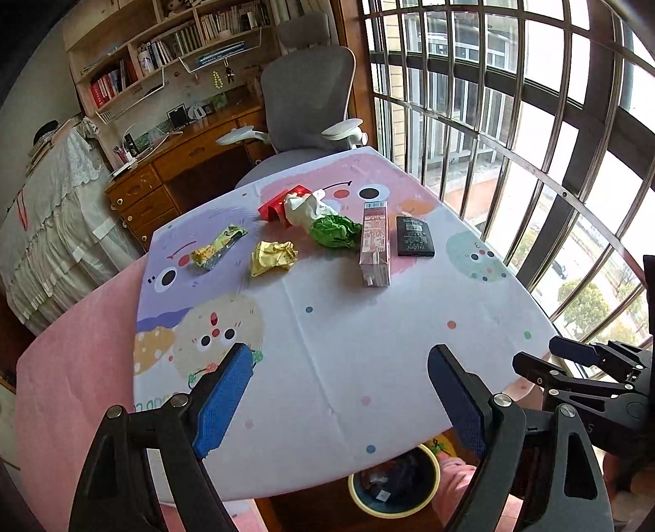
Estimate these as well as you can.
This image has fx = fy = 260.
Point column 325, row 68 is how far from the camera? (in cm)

About 82.6 cm.

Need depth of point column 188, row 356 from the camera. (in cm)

About 36.2 cm.

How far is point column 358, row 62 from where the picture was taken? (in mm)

About 813 mm.

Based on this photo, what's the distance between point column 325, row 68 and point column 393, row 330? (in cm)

About 103.7 cm.

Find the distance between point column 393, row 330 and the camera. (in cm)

About 33.5 cm.

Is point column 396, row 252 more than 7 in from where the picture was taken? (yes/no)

Yes.

